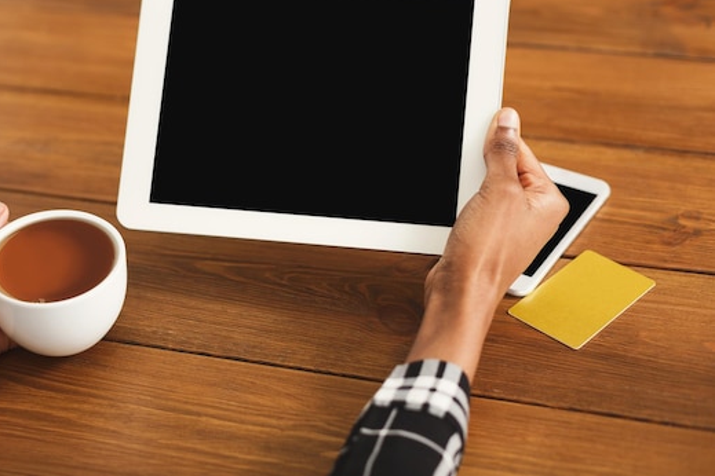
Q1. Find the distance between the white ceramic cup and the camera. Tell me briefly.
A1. The white ceramic cup lies at roughly 944 mm from the camera.

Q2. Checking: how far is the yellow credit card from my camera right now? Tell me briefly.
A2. Along the camera's viewing axis, the yellow credit card is 1020 mm out.

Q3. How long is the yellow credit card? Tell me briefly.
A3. The longest measurement of the yellow credit card is around 86 mm.

